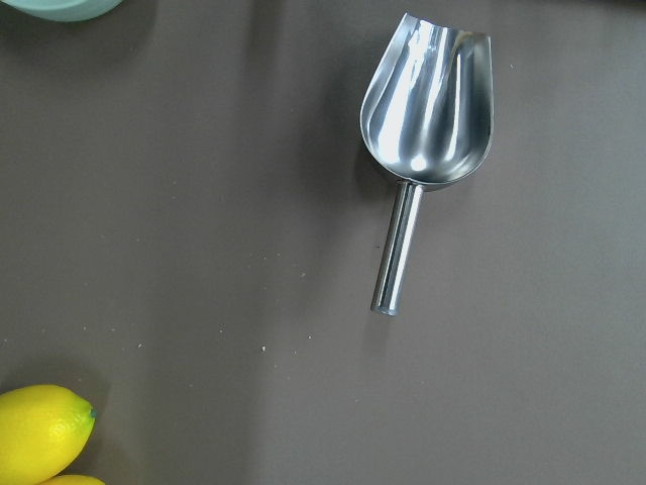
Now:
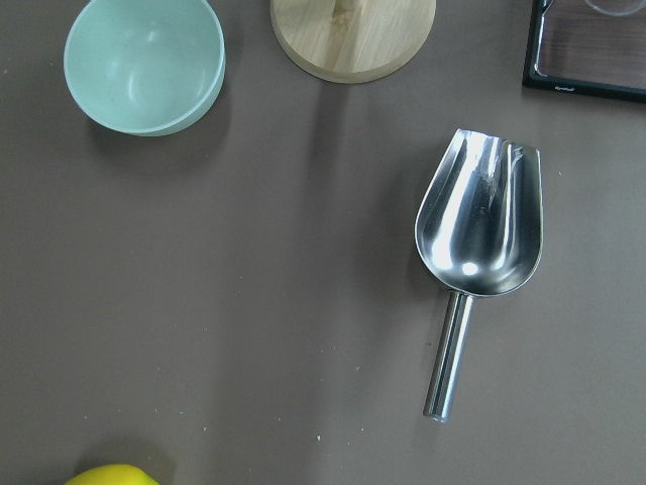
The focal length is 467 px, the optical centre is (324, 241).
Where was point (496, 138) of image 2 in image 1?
[445, 28]
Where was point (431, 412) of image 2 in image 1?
[379, 306]
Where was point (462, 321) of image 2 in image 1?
[411, 210]
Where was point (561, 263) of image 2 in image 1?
[512, 159]
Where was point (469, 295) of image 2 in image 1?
[418, 184]
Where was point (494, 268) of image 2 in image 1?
[444, 159]
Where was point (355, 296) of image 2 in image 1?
[300, 199]
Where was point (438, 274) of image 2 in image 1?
[385, 165]
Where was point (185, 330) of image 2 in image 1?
[114, 241]
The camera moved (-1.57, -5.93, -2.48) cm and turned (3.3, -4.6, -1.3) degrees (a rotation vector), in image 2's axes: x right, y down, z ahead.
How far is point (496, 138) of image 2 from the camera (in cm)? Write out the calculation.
Same point in image 1: (445, 28)
Lens distortion: small
With the camera's turn undone = (445, 28) rotated by (-3.3, 4.6, 1.3) degrees = (487, 58)
Disparity in y = 58 - 138 = -80 px
Pixels from centre = 58 - 241 = -183 px
Depth = (focal length · move down - pixels from centre · move ahead) / disparity = (467 · (-5.93) - (-183) · (-2.48)) / (-80) = (-2769.31 - 453.84) / (-80) = -3223.15 / (-80) = 40.3 cm
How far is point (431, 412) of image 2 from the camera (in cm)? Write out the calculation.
Same point in image 1: (379, 306)
Lens distortion: small
With the camera's turn undone = (379, 306) rotated by (-3.3, 4.6, 1.3) degrees = (416, 336)
Disparity in y = 336 - 412 = -76 px
Pixels from centre = 336 - 241 = 95 px
Depth = (focal length · move down - pixels from centre · move ahead) / disparity = (467 · (-5.93) - 95 · (-2.48)) / (-76) = (-2769.31 - (-235.6)) / (-76) = -2533.71 / (-76) = 33.3 cm
